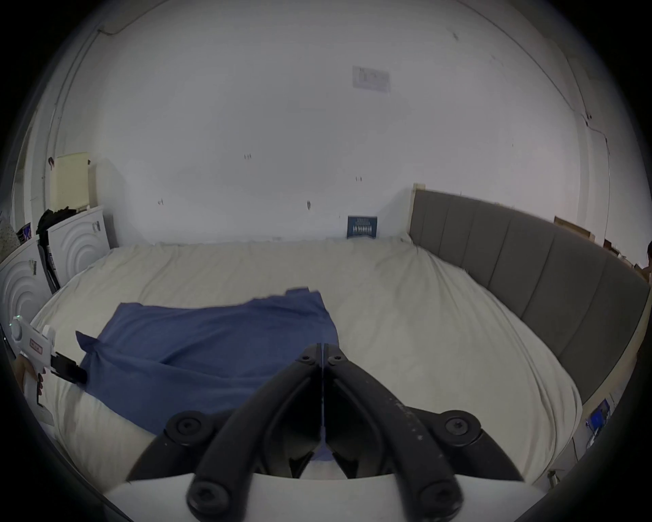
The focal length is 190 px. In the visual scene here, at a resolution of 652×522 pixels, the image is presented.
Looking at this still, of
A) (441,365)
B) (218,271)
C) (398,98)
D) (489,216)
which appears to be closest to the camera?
(441,365)

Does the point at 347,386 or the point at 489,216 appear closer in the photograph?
the point at 347,386

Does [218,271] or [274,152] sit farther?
[274,152]

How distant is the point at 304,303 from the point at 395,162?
0.966 m

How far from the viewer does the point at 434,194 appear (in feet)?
2.560

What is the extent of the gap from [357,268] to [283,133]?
2.625 ft

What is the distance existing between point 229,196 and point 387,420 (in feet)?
3.784

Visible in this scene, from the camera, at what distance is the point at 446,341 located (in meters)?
0.342

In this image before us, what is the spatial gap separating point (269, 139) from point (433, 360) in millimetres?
1130

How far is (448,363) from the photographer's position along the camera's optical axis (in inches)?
11.55

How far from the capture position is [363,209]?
1.066 metres

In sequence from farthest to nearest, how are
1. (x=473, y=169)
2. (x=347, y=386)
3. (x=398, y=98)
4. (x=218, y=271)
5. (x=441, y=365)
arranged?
(x=473, y=169), (x=398, y=98), (x=218, y=271), (x=441, y=365), (x=347, y=386)

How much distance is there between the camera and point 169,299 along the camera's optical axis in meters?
0.439

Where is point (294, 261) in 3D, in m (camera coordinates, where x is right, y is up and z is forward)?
(-0.120, 0.000, 0.730)

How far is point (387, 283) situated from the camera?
57.0 cm

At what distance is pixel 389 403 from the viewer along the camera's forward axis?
5.4 cm

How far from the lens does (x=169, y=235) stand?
0.994 meters

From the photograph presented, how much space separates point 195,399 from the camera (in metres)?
0.207

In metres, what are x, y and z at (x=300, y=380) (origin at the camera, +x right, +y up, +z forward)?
(-0.011, -0.050, 0.071)

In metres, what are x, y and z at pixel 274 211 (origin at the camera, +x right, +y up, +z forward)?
(-0.287, 0.278, 1.025)

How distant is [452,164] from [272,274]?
1255 mm

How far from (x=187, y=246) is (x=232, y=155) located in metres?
0.550

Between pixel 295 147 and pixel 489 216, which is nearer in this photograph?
pixel 489 216
